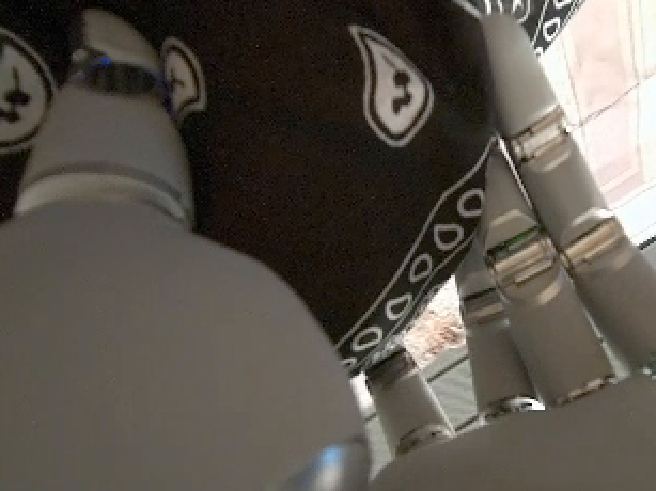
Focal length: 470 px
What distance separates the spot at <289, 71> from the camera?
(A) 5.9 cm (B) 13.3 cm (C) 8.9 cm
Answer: (C) 8.9 cm
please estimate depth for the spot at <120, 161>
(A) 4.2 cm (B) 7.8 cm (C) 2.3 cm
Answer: (B) 7.8 cm
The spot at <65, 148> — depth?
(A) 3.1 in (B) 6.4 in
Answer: (A) 3.1 in
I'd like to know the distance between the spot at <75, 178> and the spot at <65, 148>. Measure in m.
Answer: 0.006 m.
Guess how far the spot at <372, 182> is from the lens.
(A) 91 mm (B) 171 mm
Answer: (A) 91 mm
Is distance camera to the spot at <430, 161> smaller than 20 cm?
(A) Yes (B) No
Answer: (A) Yes
